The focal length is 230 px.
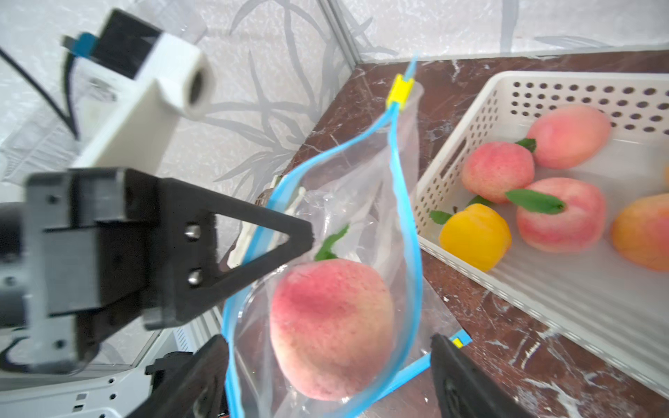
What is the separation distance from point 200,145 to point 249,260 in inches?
20.23

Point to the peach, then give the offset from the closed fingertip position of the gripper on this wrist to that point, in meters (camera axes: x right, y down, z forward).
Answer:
(331, 325), offset (0.002, 0.004, 0.025)

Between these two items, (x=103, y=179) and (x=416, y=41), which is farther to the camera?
(x=416, y=41)

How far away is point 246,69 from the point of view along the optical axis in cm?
55.4

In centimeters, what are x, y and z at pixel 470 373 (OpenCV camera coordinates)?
(4.4, 4.6, 7.1)

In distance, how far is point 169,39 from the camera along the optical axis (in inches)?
4.69

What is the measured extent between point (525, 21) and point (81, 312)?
0.637 m

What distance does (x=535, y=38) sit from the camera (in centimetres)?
41.5

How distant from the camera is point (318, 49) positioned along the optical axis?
2.117 ft

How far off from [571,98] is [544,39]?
0.198m

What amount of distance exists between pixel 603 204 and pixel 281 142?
2.049 feet

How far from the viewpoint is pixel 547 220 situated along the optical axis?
0.244 m

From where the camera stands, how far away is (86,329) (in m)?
0.083

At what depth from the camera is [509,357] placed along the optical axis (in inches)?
10.26

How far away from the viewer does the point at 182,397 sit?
67 millimetres

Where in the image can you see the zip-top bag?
(362, 202)

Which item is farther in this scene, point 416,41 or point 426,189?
point 416,41

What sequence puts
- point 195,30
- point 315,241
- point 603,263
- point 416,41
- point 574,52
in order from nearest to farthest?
point 315,241 < point 603,263 < point 574,52 < point 195,30 < point 416,41

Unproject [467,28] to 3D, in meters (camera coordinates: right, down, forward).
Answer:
(0.282, -0.341, 0.469)
